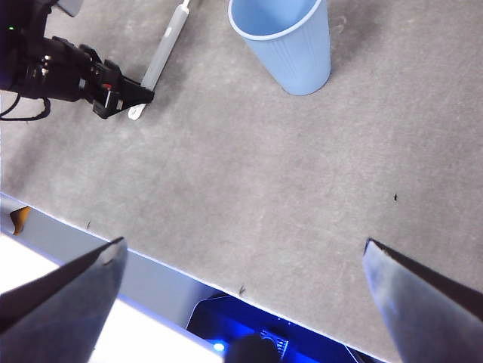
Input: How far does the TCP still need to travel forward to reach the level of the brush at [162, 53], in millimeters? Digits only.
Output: 366
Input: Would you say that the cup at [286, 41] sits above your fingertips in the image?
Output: yes
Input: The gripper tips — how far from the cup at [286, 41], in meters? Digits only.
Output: 0.192
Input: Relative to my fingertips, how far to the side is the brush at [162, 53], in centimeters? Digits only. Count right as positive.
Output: -11.1
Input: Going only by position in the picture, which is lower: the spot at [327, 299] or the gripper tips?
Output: the spot at [327, 299]
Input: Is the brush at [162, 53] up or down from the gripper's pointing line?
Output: up
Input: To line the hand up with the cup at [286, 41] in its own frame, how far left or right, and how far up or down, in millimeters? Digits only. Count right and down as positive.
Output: [31, -77]
